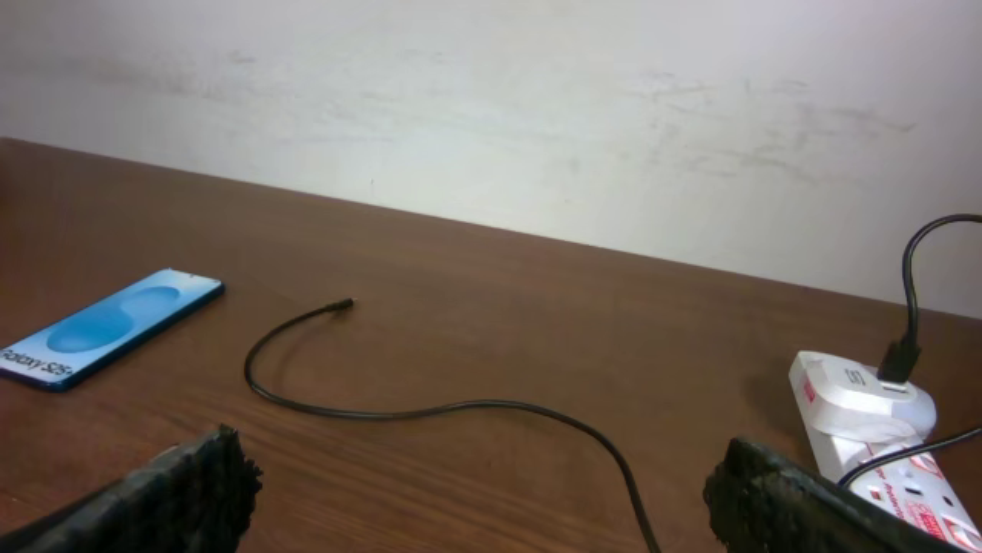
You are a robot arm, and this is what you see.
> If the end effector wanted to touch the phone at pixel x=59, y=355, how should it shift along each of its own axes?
31.6 cm left, 13.3 cm down, 23.1 cm forward
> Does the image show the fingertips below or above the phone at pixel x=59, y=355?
below
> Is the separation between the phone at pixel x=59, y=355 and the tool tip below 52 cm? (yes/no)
yes
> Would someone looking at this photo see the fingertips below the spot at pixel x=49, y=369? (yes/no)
yes
